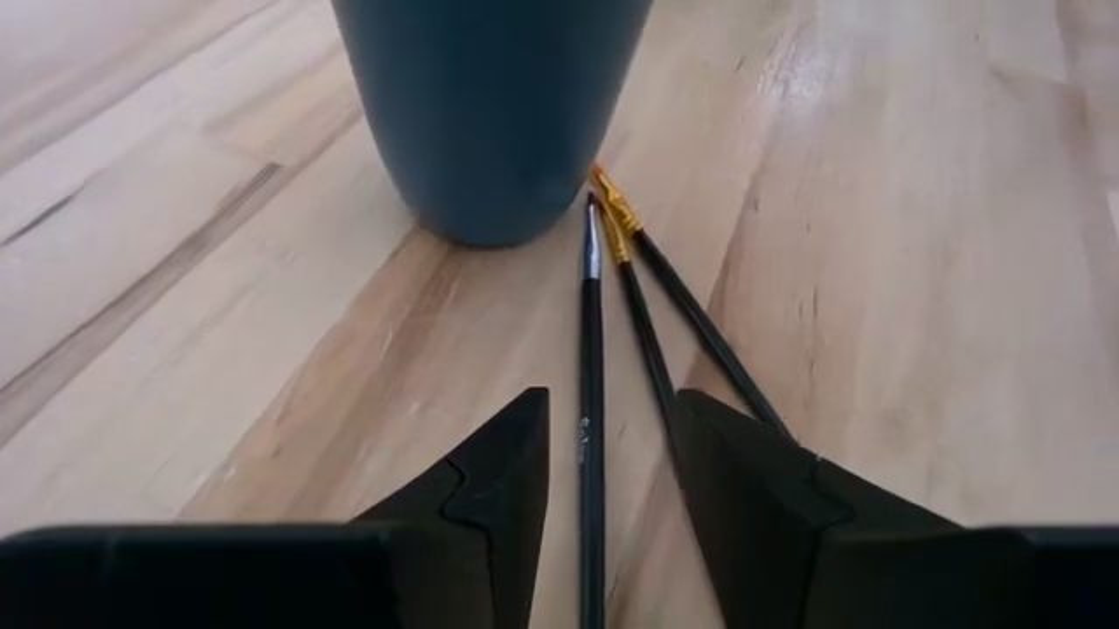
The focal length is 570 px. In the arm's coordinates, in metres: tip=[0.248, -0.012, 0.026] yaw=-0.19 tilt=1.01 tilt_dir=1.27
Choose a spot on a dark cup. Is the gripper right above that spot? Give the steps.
Dark cup: at (490, 105)
Going straight down, the gripper lands at: (583, 482)
Gap right in the picture ≈ -0.030 m
Gap up in the picture ≈ 0.061 m
Picture right, in the arm's axes = (cos(yaw), sin(yaw)) = (cos(-0.19), sin(-0.19)) = (0.982, -0.189)
Picture up, in the arm's axes = (-sin(yaw), cos(yaw)) = (0.189, 0.982)
Move = gap right · picture right + gap up · picture up = -0.030 · (0.982, -0.189) + 0.061 · (0.189, 0.982) = (-0.018, 0.066) m
Goal = tip + move = (0.248, -0.012) + (-0.018, 0.066) = (0.230, 0.054) m
Distance to move = √((-0.018)² + 0.066²) = 0.068 m
Lined up (within 0.02 m)? 0.068 ≥ 0.02, so no
